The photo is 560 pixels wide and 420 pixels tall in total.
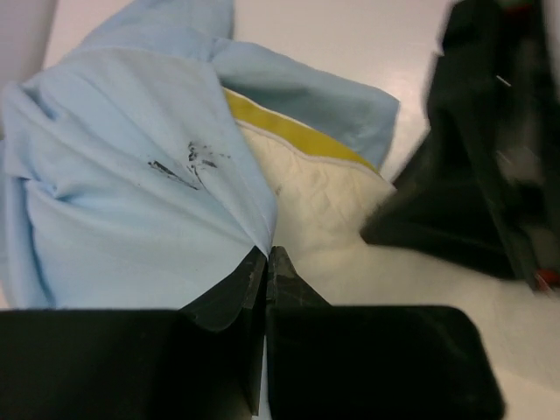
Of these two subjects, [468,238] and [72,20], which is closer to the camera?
[468,238]

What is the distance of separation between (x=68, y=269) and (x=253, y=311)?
199 mm

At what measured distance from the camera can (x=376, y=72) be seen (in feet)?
1.138

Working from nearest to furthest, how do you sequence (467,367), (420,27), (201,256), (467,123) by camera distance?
(467,367) → (467,123) → (201,256) → (420,27)

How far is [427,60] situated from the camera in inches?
13.15

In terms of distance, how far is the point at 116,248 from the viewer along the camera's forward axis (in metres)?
0.211

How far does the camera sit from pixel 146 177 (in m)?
0.198

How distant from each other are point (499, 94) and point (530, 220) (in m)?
0.043

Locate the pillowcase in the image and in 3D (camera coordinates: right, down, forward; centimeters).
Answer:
(105, 219), at (-11.0, 0.3, 21.1)

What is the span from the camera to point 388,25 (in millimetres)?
346

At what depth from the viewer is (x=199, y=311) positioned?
0.079m

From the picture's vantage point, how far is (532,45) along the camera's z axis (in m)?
0.089

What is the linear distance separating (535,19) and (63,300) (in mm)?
287

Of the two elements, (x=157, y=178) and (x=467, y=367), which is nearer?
(x=467, y=367)

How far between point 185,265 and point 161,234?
0.076ft

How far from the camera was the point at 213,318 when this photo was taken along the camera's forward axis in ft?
0.241

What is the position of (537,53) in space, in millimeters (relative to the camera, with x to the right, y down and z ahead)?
(65, -41, 86)

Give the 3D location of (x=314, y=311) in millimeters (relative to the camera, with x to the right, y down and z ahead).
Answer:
(3, 10, 35)
